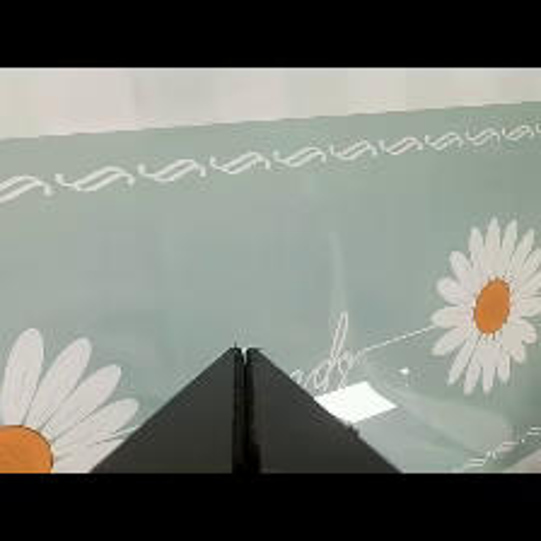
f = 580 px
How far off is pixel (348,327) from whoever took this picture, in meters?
Looks like 0.324m.
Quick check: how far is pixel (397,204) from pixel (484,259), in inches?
That's roughly 3.4in.
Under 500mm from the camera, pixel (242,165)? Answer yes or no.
yes
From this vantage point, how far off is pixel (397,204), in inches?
Its depth is about 12.9in.
